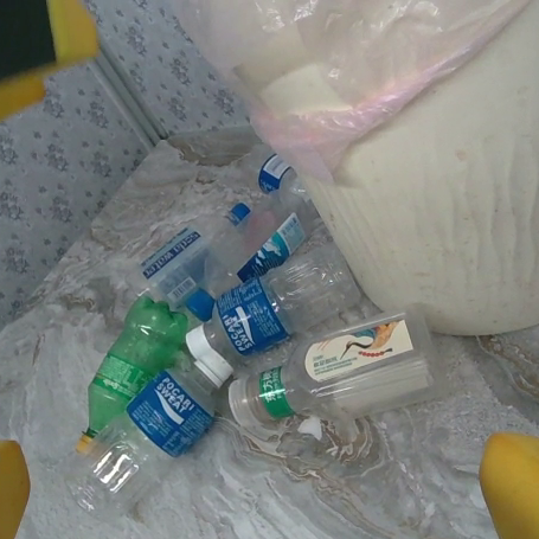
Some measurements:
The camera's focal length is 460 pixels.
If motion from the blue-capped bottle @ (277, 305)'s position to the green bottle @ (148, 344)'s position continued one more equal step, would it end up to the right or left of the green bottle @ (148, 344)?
Left

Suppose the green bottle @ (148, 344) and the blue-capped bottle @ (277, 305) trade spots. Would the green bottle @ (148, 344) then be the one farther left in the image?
No

